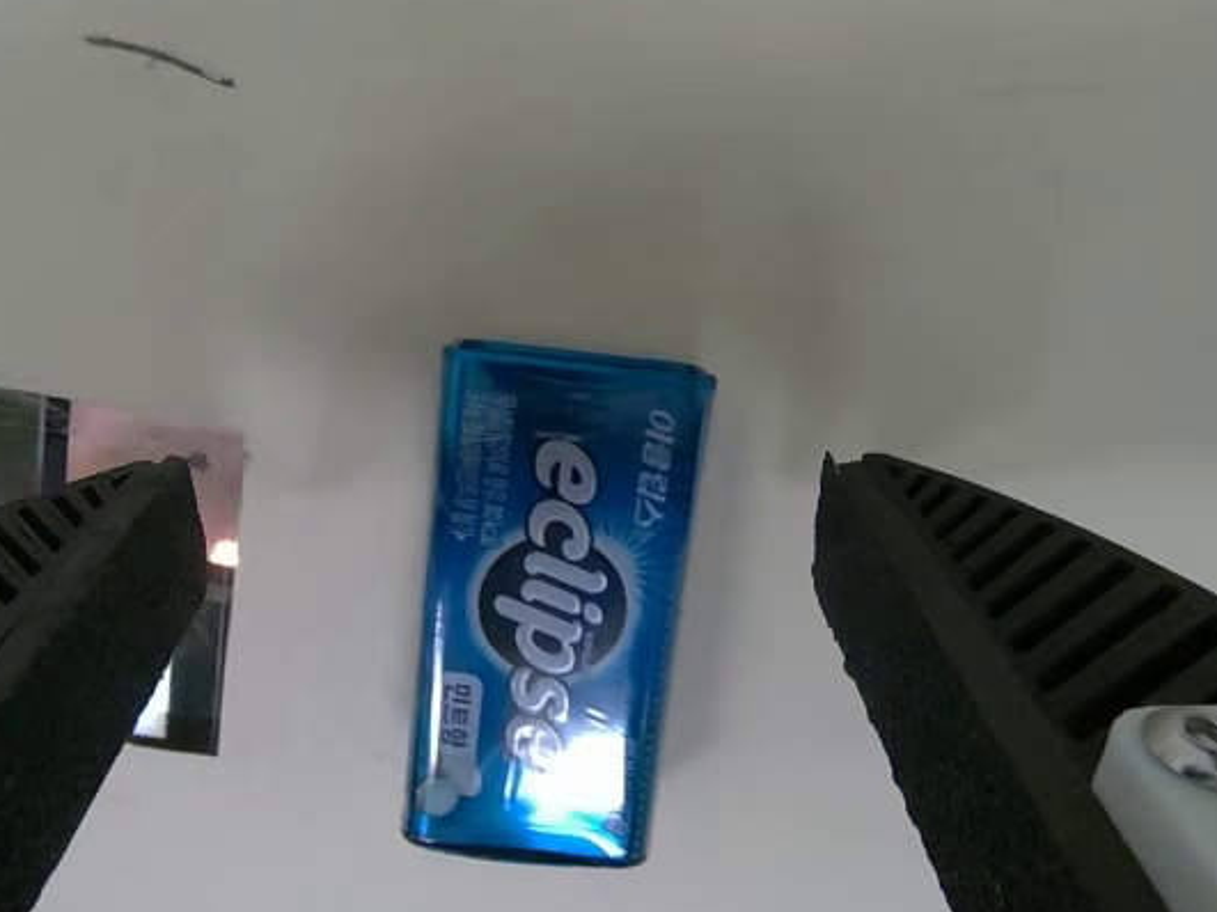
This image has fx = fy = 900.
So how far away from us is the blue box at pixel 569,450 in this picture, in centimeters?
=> 12.8 centimeters
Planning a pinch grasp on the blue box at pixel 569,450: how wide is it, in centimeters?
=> 3.7 centimeters
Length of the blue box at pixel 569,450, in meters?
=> 0.078 meters
